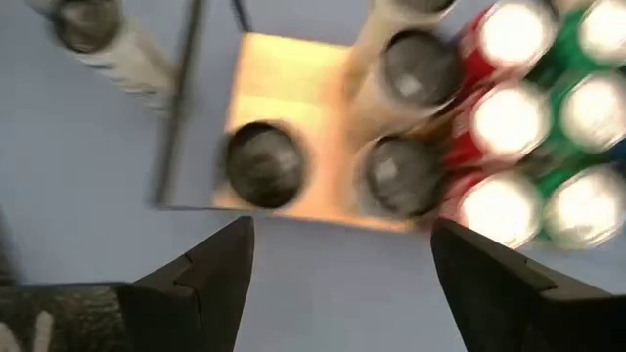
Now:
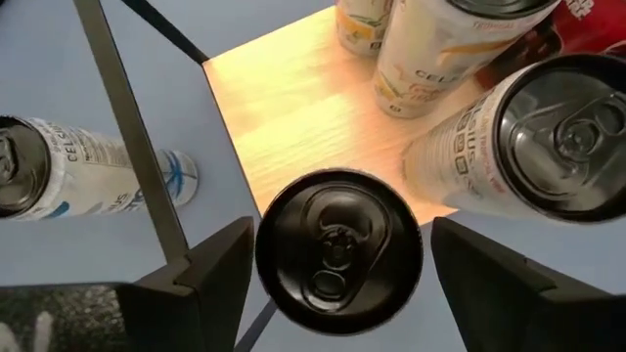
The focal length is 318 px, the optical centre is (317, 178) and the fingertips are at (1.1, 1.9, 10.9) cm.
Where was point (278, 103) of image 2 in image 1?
[280, 88]
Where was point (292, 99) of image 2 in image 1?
[293, 91]
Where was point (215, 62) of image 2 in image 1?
[254, 37]
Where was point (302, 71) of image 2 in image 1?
[307, 78]
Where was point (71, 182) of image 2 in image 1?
[126, 54]
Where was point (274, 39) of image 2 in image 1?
[301, 47]
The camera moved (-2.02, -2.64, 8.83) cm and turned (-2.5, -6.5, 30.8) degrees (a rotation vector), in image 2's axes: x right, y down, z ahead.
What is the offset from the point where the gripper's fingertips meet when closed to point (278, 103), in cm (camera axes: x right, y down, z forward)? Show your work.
Match in image 1: (280, 88)
Lens distortion: small
Corrected for the turn = (280, 88) rotated by (2.5, 6.5, -30.8) degrees = (270, 97)
Shift in x = 270 - 278 = -8 px, too small to triangulate
Depth by eye ≈ 26.2 cm
Right of the camera = (x - centre x) * depth / focal length = (278 - 317) * 26.2 / 318 = -3.2 cm
Down from the camera = (y - centre y) * depth / focal length = (103 - 178) * 26.2 / 318 = -6.2 cm
Offset = (right, down, depth) - fingertips = (-3.2, -6.2, 26.2) - (1.1, 1.9, 10.9) = (-4.3, -8.1, 15.3) cm
Between the fingers? no
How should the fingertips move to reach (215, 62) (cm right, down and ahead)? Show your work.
Match in image 1: (254, 37)
Lens distortion: small
Corrected for the turn = (254, 37) rotated by (2.5, 6.5, -30.8) degrees = (223, 68)
Shift in x = 223 - 215 = 8 px, too small to triangulate
Depth by eye ≈ 26.9 cm
Right of the camera = (x - centre x) * depth / focal length = (215 - 317) * 26.9 / 318 = -8.6 cm
Down from the camera = (y - centre y) * depth / focal length = (62 - 178) * 26.9 / 318 = -9.8 cm
Offset = (right, down, depth) - fingertips = (-8.6, -9.8, 26.9) - (1.1, 1.9, 10.9) = (-9.7, -11.7, 16.0) cm
Between the fingers? no
